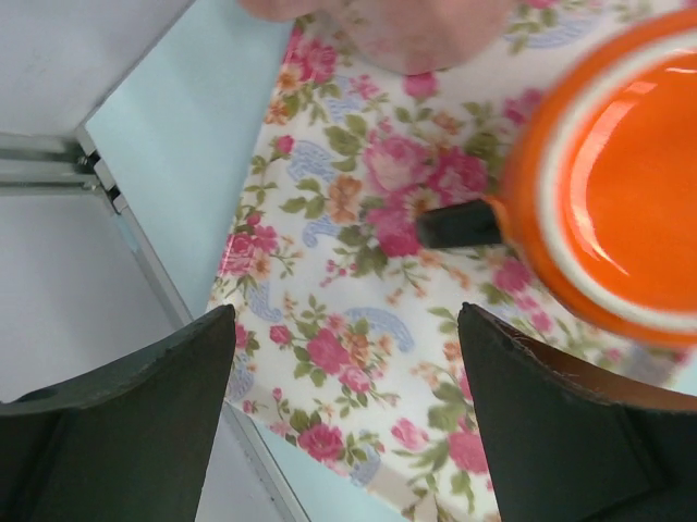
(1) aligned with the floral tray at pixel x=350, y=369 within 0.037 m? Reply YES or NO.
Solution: NO.
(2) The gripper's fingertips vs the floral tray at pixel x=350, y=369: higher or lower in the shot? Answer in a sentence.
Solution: The gripper's fingertips are higher in the shot.
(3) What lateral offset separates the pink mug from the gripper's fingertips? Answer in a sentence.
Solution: My estimate is 0.023 m to the right.
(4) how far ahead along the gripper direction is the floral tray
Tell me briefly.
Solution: Approx. 0.023 m.
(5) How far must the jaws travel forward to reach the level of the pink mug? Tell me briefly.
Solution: Something like 0.082 m.
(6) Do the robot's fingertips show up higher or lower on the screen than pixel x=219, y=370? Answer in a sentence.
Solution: In the frame, the robot's fingertips appear higher than pixel x=219, y=370.
